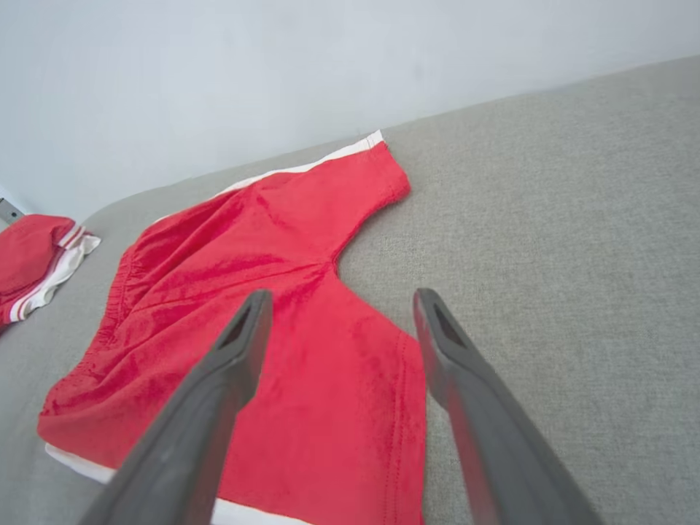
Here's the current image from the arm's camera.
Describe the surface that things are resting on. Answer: It is a flat grey surface with a fabric-like texture, next to a pale wall.
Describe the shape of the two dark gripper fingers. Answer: long and narrow with rounded tips
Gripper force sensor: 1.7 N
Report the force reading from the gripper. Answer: 1.7 N
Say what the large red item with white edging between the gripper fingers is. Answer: a piece of cloth, likely a garment
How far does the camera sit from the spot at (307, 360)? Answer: 24.5 centimeters
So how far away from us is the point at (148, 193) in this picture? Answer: 57.4 centimeters
